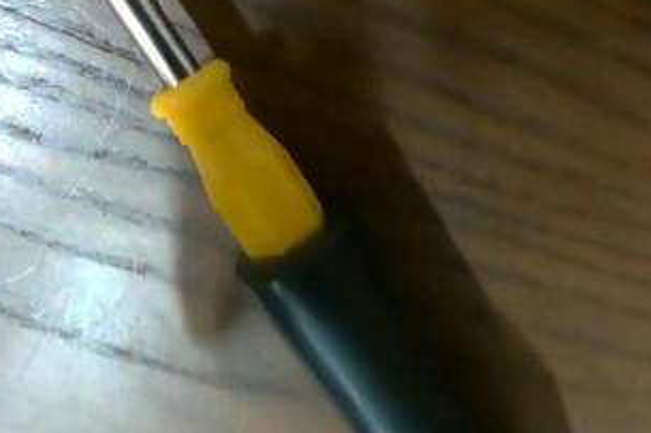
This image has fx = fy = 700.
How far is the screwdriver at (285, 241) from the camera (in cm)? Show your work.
Actual size ≈ 1.5 cm
Edges: (238, 275), (325, 213)
Apparent size = √((325 - 238)² + (275 - 213)²) = 107 px
Distance from the camera = focal length · actual size / apparent size = 700 · 1.5 / 107 = 9.8 cm
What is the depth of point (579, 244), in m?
0.108
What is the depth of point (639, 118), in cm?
9.8
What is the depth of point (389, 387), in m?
0.102
